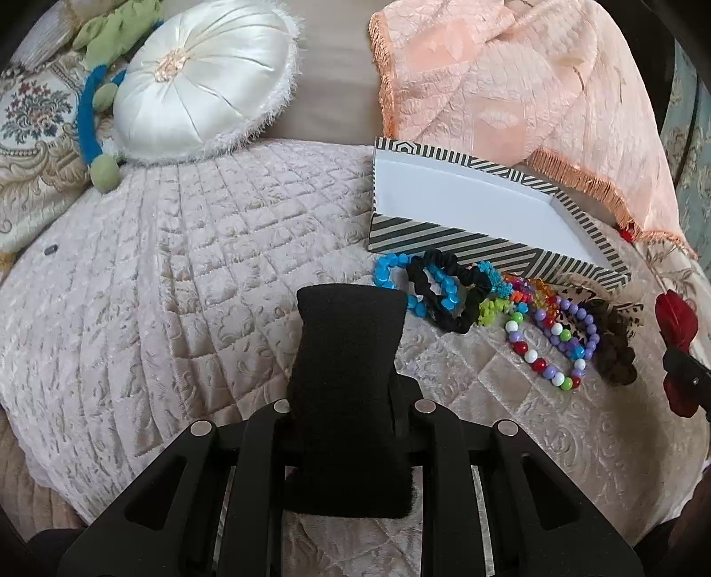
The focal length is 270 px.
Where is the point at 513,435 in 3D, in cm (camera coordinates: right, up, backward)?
(4.9, -4.4, -6.4)

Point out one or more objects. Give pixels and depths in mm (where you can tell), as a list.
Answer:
- quilted bedspread (178, 275): 177 mm
- black scrunchie (449, 289): 185 mm
- dark brown scrunchie (616, 342)
- round white cushion (200, 84): 283 mm
- striped box (445, 235): 198 mm
- blue bead bracelet (387, 275)

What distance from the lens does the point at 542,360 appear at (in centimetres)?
14.7

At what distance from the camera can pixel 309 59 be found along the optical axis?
0.375 meters

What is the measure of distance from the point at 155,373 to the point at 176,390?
22 millimetres

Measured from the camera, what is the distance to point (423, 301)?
17.4cm

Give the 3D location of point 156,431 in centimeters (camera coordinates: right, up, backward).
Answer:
(-10.2, -7.3, -10.2)

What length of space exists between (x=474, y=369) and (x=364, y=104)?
1.599 ft

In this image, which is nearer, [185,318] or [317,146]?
[185,318]

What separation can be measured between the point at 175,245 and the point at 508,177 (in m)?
0.456

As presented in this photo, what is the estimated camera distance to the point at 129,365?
0.123 metres

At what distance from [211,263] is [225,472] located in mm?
170

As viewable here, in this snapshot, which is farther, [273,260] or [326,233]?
[326,233]

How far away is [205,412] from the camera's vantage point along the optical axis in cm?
11.4

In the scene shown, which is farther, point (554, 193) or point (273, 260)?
point (554, 193)

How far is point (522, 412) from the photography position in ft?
0.424

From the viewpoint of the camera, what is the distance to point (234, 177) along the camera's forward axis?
310 millimetres

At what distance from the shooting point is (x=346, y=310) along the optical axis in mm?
120
